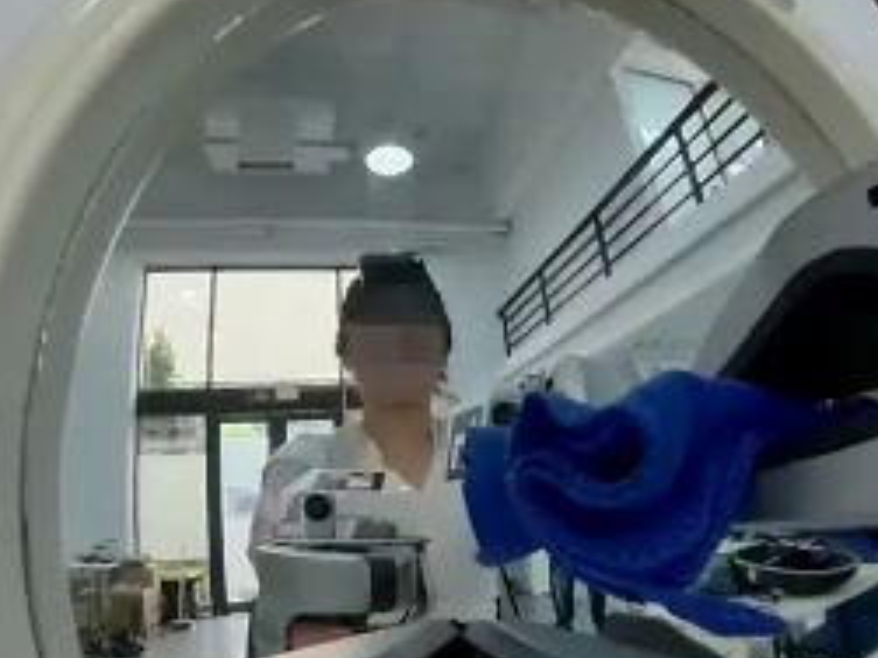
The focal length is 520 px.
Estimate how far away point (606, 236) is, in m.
4.79
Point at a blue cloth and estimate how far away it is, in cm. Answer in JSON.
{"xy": [631, 491], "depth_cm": 12.0}
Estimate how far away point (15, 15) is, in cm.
14.1
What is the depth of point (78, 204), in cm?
14.9
